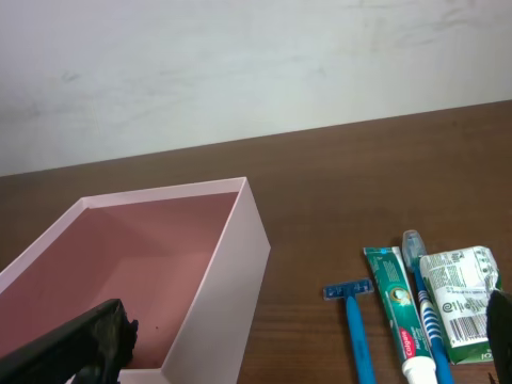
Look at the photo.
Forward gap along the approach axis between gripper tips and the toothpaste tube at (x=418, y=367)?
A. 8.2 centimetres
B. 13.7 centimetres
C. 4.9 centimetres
A. 8.2 centimetres
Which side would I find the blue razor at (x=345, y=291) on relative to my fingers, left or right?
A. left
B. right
B. right
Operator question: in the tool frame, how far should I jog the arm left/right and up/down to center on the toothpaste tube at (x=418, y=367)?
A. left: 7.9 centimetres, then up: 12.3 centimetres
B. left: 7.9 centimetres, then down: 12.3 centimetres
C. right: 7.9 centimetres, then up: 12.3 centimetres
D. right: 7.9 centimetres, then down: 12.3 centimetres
D. right: 7.9 centimetres, then down: 12.3 centimetres
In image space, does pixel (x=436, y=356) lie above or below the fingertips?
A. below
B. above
A. below
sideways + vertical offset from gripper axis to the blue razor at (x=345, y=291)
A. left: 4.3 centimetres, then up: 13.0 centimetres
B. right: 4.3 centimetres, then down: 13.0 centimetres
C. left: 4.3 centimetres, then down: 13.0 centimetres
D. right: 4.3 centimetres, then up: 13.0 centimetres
B. right: 4.3 centimetres, then down: 13.0 centimetres
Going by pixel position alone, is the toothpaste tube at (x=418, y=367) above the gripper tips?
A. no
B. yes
A. no
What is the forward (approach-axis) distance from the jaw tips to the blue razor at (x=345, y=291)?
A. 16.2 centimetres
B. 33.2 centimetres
A. 16.2 centimetres
